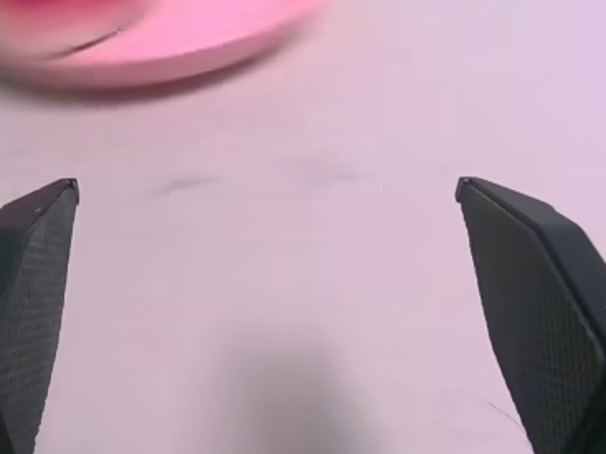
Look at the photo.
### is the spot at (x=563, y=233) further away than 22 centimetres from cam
No

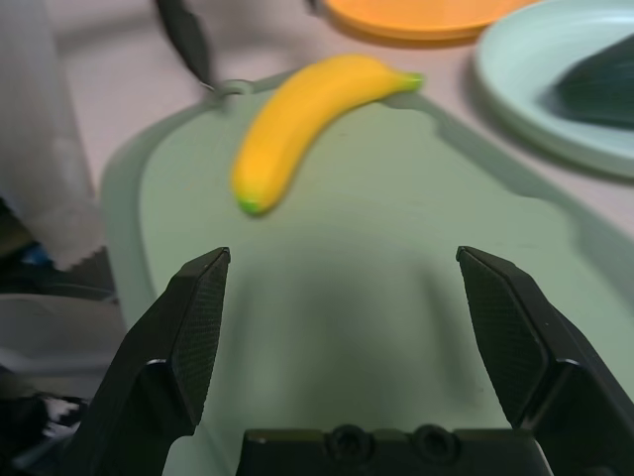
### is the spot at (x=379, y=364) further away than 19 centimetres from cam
No

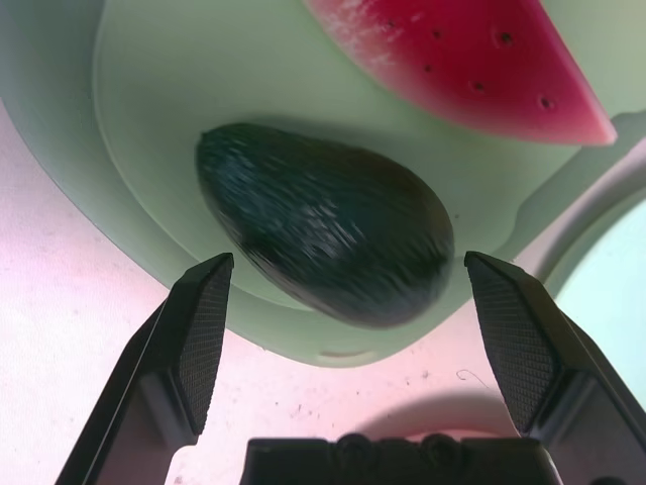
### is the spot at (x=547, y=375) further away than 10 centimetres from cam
No

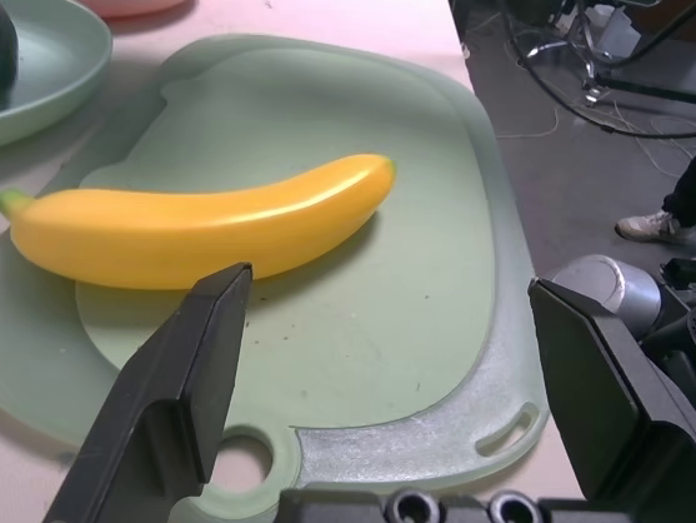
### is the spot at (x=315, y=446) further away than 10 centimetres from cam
Yes

